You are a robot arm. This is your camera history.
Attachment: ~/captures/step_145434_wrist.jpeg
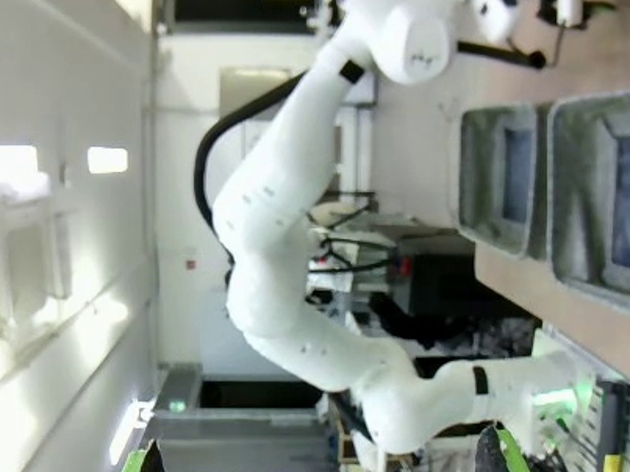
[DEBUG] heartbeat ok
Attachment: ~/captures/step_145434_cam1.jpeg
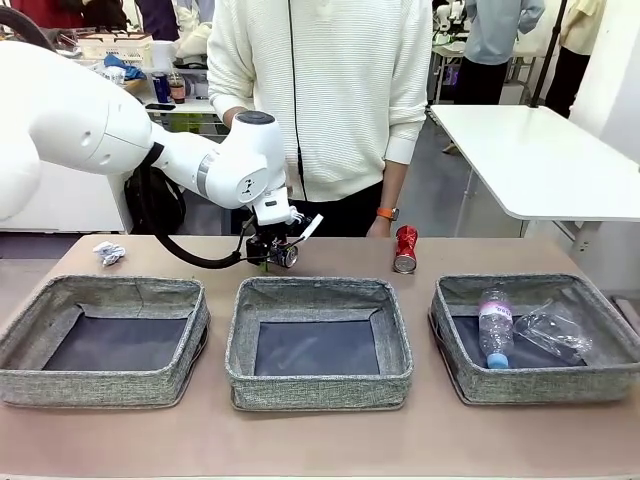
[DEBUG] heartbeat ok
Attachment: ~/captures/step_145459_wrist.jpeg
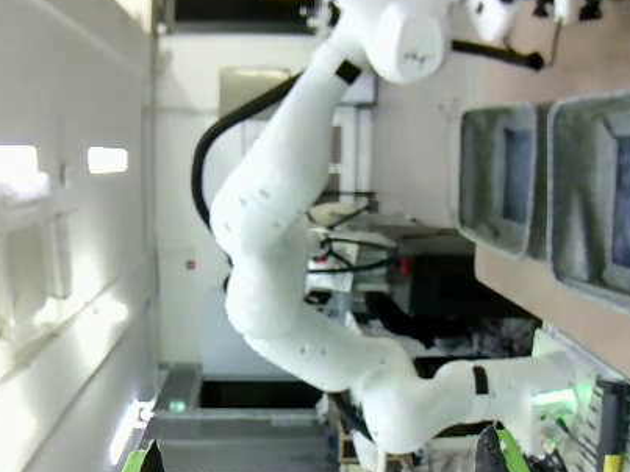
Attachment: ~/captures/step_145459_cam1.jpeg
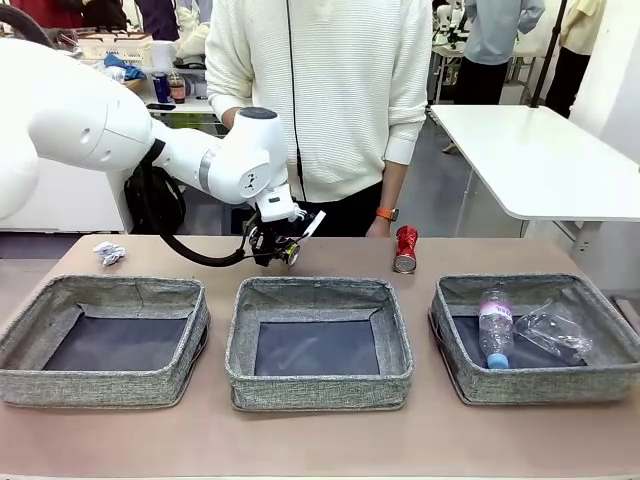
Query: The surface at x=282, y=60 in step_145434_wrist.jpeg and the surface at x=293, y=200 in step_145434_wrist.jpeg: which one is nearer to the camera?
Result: the surface at x=293, y=200 in step_145434_wrist.jpeg
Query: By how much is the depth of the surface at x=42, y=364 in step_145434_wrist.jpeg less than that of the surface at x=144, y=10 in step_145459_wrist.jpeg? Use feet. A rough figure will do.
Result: 9 feet
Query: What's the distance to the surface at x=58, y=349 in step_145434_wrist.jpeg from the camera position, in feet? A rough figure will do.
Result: about 11 feet
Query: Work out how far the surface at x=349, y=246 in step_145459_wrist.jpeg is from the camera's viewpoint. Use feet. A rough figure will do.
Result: about 8 feet
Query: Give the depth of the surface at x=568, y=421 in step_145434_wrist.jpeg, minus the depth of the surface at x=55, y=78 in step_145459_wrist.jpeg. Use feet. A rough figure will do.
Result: -8 feet
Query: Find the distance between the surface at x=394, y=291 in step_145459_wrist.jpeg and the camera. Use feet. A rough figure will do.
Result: about 7 feet
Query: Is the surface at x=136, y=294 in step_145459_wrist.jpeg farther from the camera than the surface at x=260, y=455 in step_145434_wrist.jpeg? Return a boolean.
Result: true
